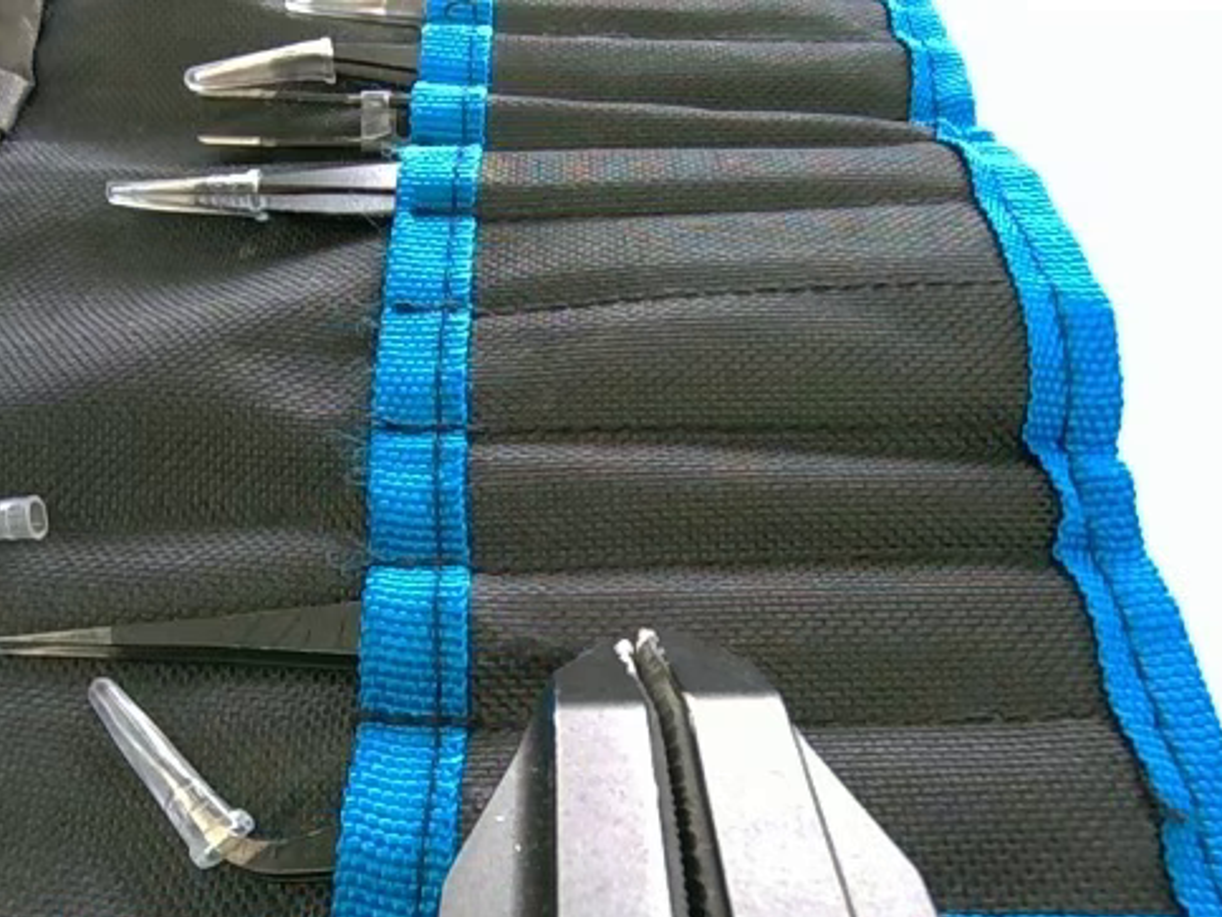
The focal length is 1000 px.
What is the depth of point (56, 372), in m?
0.127
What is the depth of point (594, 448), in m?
0.121
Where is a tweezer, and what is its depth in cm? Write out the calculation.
Location: (337, 188)
Opposite edges: (107, 195), (395, 189)
Apparent size = sqrt((395 - 107)^2 + (195 - 189)^2) = 288 px
Real size: about 4.4 cm
Distance = focal length * real size / apparent size = 1000 * 4.4 / 288 = 15.3 cm
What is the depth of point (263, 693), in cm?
11.0
